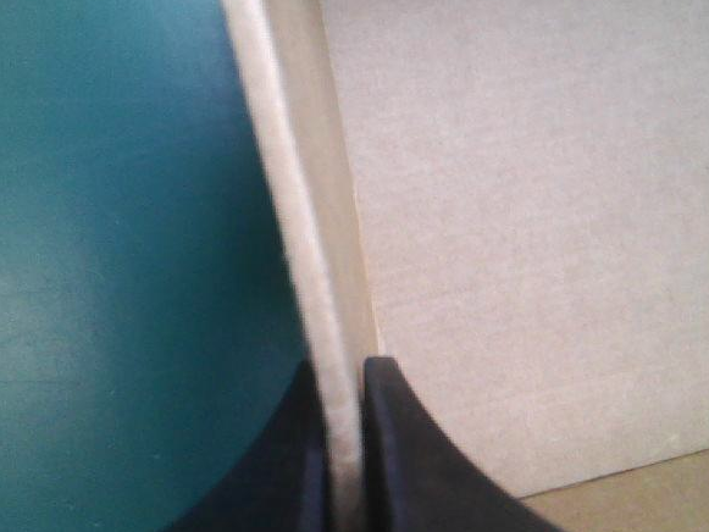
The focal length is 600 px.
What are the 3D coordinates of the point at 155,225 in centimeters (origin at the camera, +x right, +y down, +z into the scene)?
(-5.6, -1.2, 17.0)

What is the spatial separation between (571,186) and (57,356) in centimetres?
15.7

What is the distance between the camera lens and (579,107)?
0.559 ft

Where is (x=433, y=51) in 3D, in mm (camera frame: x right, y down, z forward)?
(21, -57, 160)

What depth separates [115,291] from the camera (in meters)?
0.173

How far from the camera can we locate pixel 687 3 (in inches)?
6.63

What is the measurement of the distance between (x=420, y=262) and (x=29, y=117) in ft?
0.373

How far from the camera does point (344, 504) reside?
93 mm

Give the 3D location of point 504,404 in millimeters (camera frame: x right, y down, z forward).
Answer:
(47, 43, 192)

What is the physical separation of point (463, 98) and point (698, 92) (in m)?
0.070

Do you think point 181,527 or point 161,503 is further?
point 161,503

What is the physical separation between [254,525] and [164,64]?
0.431 feet

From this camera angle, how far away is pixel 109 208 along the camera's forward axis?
16.7 cm

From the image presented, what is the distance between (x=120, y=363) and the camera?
178 millimetres

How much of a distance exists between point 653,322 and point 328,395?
141 mm

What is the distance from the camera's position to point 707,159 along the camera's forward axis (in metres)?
0.181

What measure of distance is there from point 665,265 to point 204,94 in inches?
5.75

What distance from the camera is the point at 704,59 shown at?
17.3 cm

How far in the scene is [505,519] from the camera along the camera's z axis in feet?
0.220

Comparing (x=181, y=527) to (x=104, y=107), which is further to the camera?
(x=104, y=107)
